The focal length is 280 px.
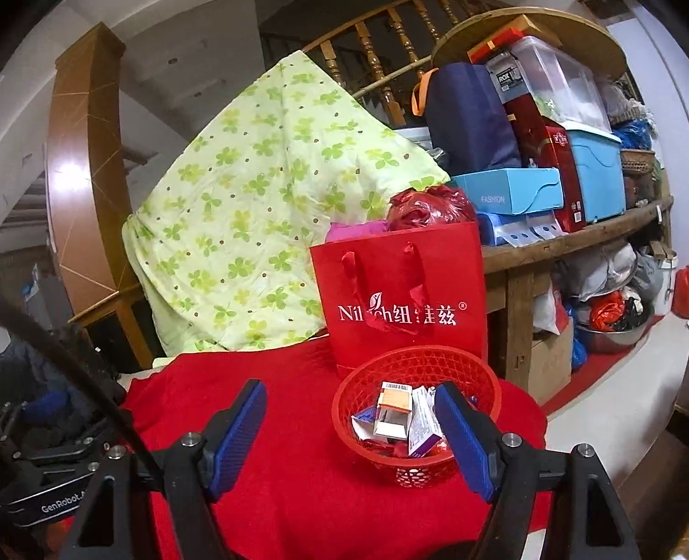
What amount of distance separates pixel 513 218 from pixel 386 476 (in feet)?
2.042

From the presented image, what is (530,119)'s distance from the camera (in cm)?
56.0

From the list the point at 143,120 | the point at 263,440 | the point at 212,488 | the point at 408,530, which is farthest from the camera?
the point at 143,120

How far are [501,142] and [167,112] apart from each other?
11.649ft

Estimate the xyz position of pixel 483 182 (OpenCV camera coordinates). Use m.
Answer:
(0.340, -0.249, 0.606)

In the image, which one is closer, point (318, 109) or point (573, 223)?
point (573, 223)

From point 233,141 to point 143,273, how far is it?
2.511ft

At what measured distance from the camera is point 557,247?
1.844 ft

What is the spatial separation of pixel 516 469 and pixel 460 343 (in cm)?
43.5

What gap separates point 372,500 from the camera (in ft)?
1.043

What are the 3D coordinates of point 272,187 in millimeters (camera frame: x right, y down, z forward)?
(-323, -423, 1197)

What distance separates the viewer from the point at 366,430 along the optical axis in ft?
1.204

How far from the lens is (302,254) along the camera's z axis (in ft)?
3.985

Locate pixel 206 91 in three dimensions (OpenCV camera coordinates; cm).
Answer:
(-163.4, -231.3, 250.7)

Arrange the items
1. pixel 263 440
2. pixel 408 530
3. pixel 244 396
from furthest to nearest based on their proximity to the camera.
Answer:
pixel 263 440, pixel 408 530, pixel 244 396

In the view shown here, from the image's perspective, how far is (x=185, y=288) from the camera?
1.135m

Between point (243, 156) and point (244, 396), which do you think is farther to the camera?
point (243, 156)

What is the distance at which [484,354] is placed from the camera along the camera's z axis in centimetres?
45.5

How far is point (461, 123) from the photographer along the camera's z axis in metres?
0.631

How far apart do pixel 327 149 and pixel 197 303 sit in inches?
32.63

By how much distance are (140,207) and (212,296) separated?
2.146 ft

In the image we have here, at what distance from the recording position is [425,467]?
0.796ft

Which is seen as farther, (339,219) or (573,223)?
(339,219)
